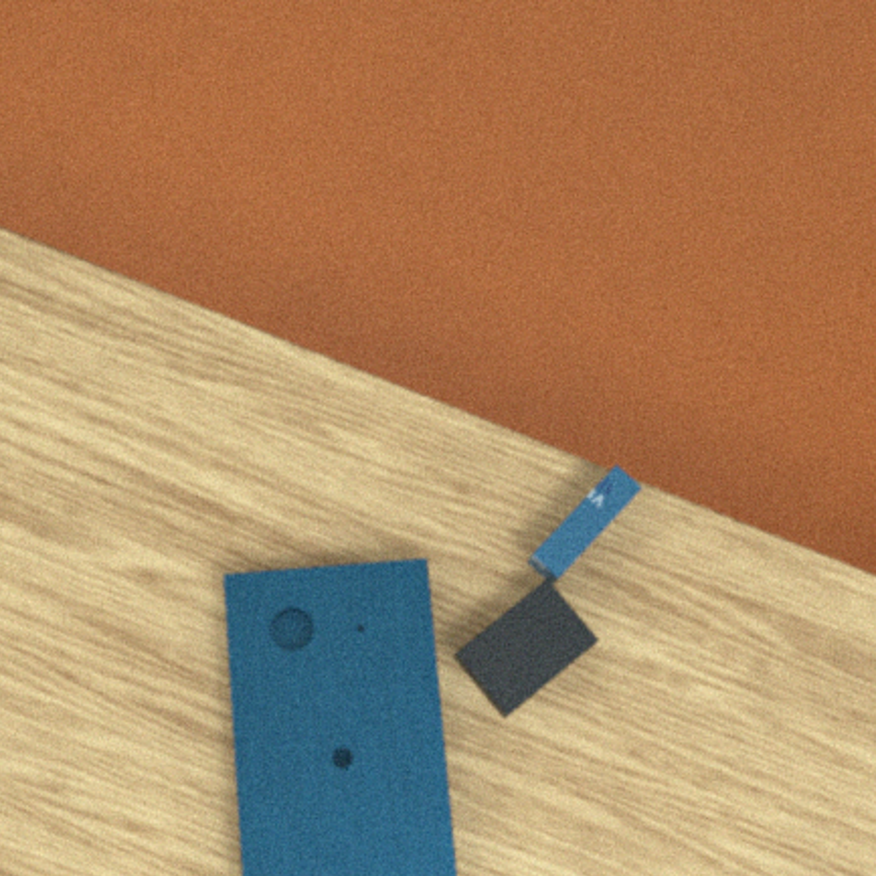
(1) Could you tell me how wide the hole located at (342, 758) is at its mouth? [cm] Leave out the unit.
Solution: 1.3
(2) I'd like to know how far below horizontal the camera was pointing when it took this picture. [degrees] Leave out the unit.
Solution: 75
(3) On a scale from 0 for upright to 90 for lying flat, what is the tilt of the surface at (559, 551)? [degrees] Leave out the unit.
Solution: 90
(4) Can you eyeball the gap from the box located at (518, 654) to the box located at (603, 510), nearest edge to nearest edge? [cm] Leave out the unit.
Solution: 0.4
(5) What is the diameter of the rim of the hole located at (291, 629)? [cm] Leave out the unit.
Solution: 2.7
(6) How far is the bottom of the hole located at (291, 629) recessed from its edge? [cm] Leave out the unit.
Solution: 1.3
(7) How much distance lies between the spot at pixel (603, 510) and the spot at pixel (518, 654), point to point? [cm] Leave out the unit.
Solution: 10.5
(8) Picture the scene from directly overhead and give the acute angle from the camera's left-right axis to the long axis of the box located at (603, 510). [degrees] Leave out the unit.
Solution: 47
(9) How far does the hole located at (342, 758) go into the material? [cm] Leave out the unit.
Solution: 1.4
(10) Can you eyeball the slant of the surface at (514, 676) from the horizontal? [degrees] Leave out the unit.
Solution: 0
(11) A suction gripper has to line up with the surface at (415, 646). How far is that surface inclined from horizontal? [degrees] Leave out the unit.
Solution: 0
